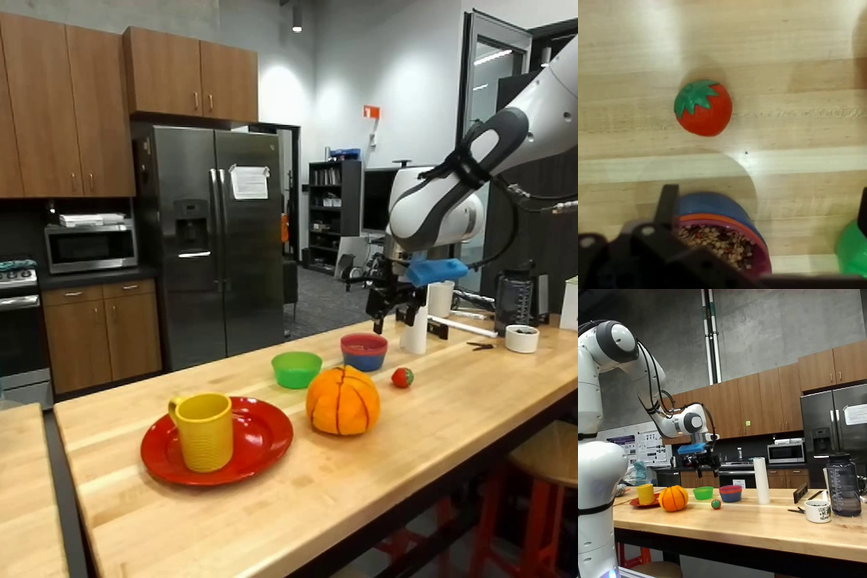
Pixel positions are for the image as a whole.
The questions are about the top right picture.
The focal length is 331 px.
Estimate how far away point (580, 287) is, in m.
0.086
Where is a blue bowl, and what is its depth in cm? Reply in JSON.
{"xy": [710, 203], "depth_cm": 29.6}
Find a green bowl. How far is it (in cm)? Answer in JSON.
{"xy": [854, 248], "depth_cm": 31.6}
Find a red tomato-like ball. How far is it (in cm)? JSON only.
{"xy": [710, 112], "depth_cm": 23.7}
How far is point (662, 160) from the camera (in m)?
0.308
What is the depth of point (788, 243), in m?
0.355
